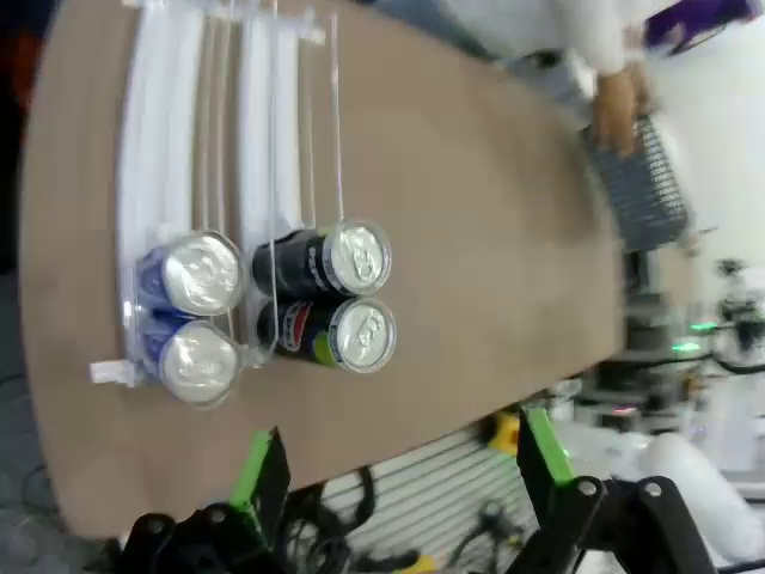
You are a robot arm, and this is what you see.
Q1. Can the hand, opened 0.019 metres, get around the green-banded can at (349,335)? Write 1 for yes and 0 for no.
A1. 0

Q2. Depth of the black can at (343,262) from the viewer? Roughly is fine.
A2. 0.30 metres

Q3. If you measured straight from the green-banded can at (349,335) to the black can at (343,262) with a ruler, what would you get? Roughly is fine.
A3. 0.05 metres

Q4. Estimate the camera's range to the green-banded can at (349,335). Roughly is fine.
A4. 0.30 metres

